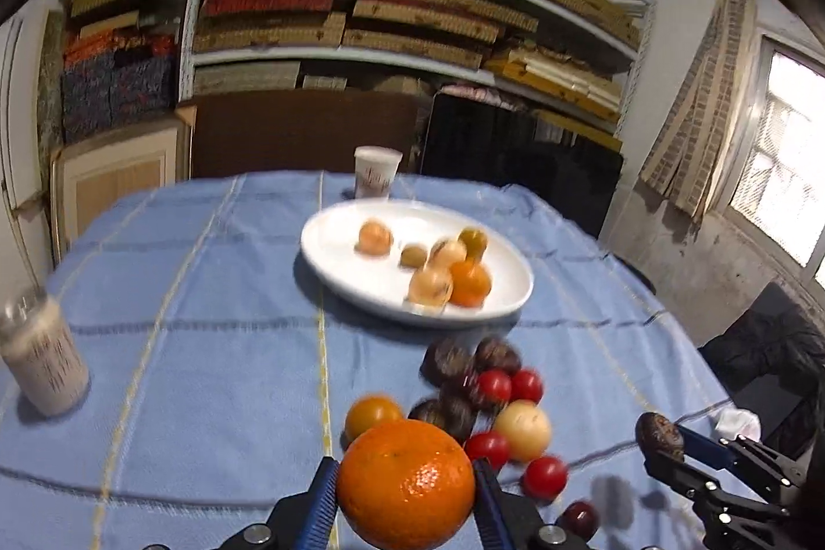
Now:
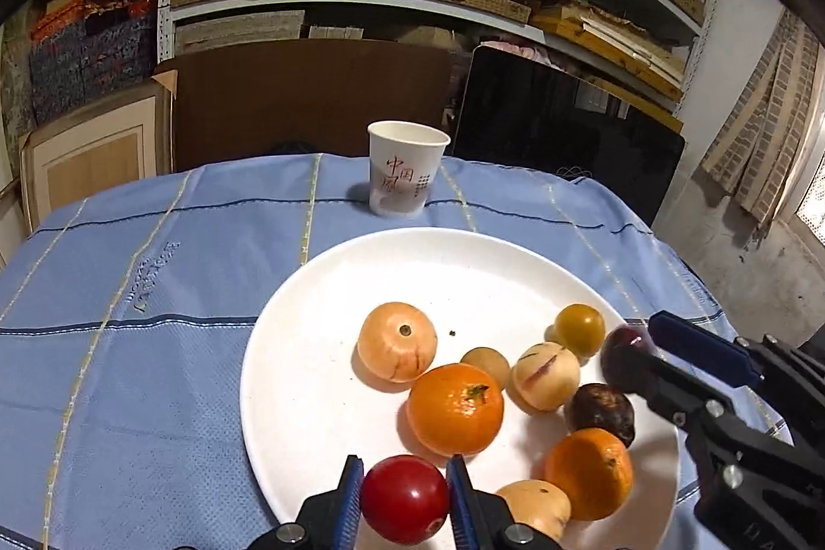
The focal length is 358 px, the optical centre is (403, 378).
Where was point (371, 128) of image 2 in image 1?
[356, 152]
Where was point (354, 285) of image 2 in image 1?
[349, 222]
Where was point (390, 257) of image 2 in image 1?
[368, 212]
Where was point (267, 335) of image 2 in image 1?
[311, 229]
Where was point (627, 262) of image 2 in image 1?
[529, 229]
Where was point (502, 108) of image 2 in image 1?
[459, 142]
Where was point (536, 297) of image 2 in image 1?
[450, 233]
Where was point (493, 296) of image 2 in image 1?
[425, 233]
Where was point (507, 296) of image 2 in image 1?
[433, 233]
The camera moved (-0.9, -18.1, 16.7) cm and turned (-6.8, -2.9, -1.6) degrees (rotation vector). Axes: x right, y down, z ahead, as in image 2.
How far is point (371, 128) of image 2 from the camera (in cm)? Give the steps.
Match in image 1: (356, 152)
Lens distortion: too large to triangulate
Estimated depth ≈ 25.4 cm
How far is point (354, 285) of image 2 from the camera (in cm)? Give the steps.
Match in image 1: (349, 222)
Lens distortion: too large to triangulate
Estimated depth ≈ 21.5 cm
